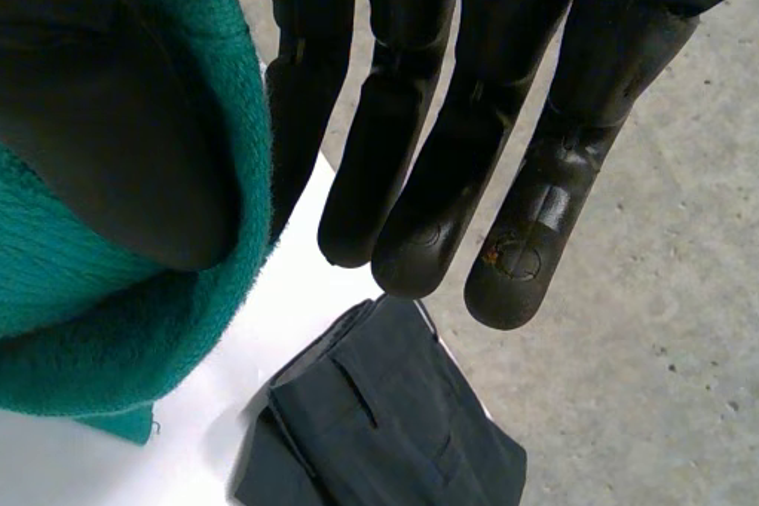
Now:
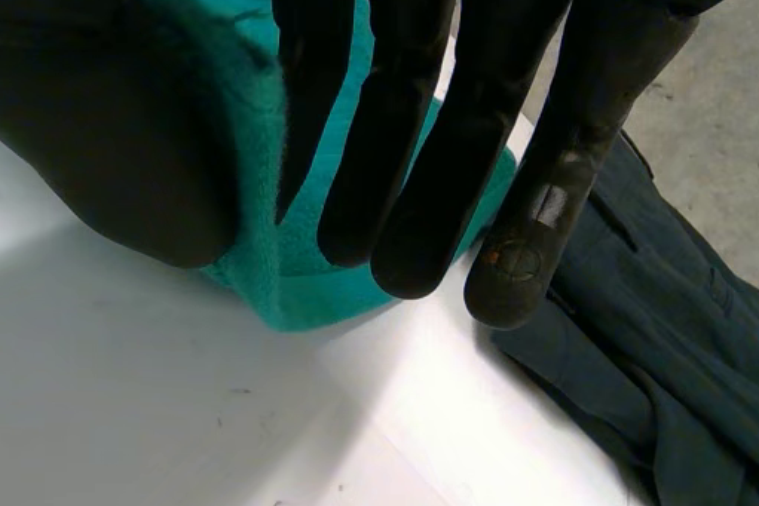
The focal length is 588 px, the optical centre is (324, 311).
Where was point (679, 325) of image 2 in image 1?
[399, 493]
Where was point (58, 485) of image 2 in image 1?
out of view
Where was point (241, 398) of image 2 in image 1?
out of view
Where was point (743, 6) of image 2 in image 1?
hidden
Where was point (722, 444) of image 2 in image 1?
out of view
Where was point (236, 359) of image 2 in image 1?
out of view
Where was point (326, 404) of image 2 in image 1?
out of view
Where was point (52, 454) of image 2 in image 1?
out of view
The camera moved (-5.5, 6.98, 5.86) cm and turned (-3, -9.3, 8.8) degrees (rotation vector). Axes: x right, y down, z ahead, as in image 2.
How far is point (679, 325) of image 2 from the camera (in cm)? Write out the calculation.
In image 1: (399, 493)
Lens distortion: small
With the camera's turn undone = (399, 493) rotated by (3, 9.3, -8.8) degrees = (522, 445)
Disparity in x = 522 - 679 = -157 px
Pixels from centre = 522 - 324 = 198 px
Depth = (focal length * move right - pixels from centre * move ahead) / disparity = (588 * (-5.5) - 198 * 5.86) / (-157) = (-3234 - 1160.28) / (-157) = -4394.28 / (-157) = 28.0 cm
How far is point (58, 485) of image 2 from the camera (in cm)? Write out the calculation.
In image 1: out of view, so can't triangulate
Depth ≈ 12.2 cm
